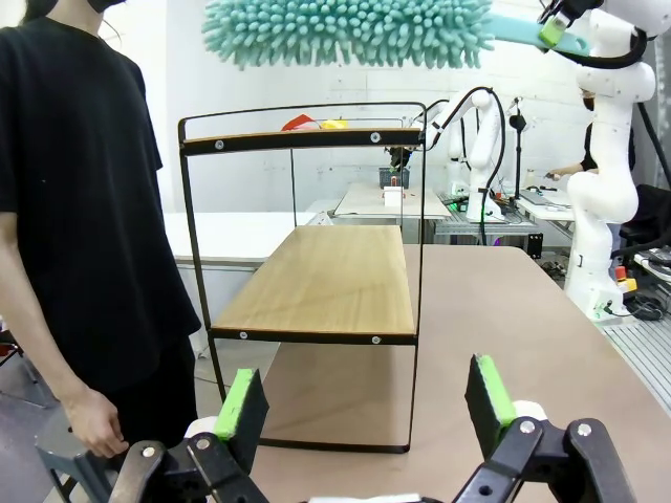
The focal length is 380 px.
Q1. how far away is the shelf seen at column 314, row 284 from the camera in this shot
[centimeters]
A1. Roughly 44.8 centimeters.

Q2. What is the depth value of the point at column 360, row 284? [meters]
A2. That's 0.444 meters.

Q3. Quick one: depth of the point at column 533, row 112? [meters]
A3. I'd estimate 3.069 meters.

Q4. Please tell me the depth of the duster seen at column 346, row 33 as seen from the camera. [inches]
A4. The depth is 12.3 inches.

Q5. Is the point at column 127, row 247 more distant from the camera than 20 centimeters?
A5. Yes

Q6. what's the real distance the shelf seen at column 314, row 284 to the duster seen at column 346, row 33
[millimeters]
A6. Somewhere around 279 millimeters.

